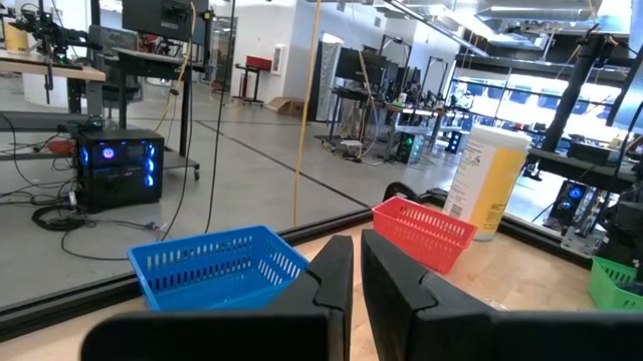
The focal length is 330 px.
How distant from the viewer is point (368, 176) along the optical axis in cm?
370.5

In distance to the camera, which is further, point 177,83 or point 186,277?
point 177,83

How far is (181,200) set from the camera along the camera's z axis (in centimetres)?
249.4

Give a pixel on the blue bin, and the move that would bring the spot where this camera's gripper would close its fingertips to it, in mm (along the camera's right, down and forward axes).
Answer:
[216, 262], offset (-132, 70, 258)

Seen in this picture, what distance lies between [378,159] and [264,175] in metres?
1.94

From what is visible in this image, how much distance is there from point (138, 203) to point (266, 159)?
1576 millimetres

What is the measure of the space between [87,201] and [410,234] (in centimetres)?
247.0

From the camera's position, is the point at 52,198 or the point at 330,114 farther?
the point at 330,114

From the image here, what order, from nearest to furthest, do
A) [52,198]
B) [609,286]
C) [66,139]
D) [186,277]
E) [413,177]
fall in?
[186,277]
[609,286]
[52,198]
[66,139]
[413,177]

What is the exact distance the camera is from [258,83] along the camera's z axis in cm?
586.2

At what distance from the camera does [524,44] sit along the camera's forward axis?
14.510 ft

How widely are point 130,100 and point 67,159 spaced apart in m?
0.76

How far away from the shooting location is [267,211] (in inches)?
99.19

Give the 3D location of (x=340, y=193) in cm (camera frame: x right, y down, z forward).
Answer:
(15.3, 8.9, 313.2)

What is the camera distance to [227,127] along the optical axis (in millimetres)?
4584

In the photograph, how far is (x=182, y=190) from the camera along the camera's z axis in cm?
268.9

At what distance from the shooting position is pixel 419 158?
5.01m

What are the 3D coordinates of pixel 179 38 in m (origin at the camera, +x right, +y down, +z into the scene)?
(-1.139, -1.144, 2.541)
